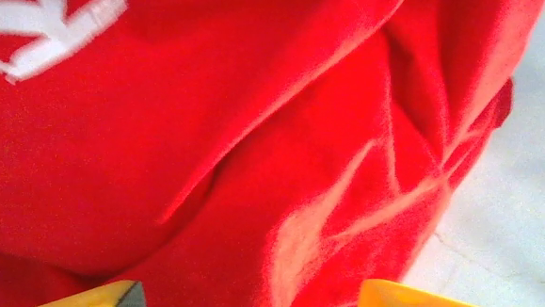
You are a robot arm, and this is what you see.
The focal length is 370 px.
Question: How much does the wrist need to advance for the fingertips to be even with the red cloth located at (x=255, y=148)? (Unit: centimeters)
Answer: About 4.7 cm along the axis.

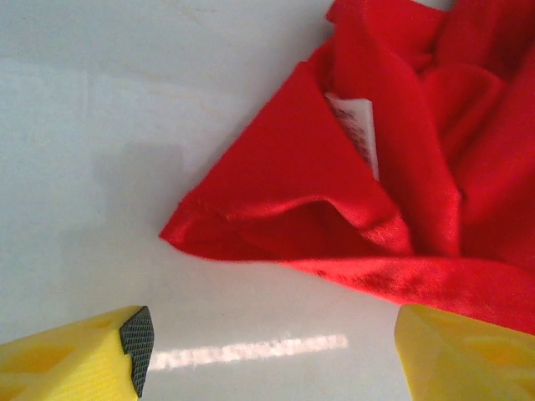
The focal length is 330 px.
Question: How much does the wrist need to advance for the fingertips to be even with the red cloth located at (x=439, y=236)? (Unit: centimeters)
Answer: About 3.3 cm along the axis.

